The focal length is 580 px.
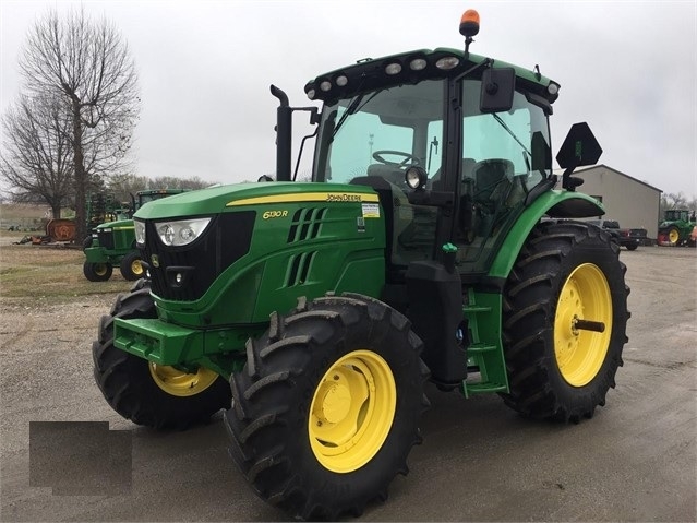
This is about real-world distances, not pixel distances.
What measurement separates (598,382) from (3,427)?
4.34m

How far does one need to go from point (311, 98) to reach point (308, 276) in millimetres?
1654

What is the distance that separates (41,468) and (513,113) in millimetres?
3899

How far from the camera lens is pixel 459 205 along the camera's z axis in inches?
150

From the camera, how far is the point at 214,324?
3.16 meters

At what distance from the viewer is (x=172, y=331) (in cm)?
315

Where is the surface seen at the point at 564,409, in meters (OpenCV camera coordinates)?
(1.49, 1.03, 3.97)

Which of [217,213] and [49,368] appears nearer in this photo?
[217,213]

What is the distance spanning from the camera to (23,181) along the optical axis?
101 ft

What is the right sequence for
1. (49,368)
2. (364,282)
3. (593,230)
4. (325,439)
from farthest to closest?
(49,368) > (593,230) > (364,282) > (325,439)

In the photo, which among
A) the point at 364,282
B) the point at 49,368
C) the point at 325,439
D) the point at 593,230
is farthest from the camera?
the point at 49,368

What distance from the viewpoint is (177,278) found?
10.3 feet

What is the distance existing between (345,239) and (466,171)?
3.36ft

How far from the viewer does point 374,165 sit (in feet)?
13.1

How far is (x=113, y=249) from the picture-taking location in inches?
527

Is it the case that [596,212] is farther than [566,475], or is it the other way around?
[596,212]

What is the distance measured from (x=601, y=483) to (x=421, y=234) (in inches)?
70.7

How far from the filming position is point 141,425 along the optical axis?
3.95m

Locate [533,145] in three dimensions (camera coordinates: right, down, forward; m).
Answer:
(1.44, -0.90, 4.48)

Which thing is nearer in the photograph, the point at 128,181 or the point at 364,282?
the point at 364,282

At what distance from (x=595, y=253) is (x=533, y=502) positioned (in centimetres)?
204

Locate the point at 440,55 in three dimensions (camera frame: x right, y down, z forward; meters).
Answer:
(0.58, -1.29, 3.61)

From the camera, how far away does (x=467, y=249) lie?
3.96m
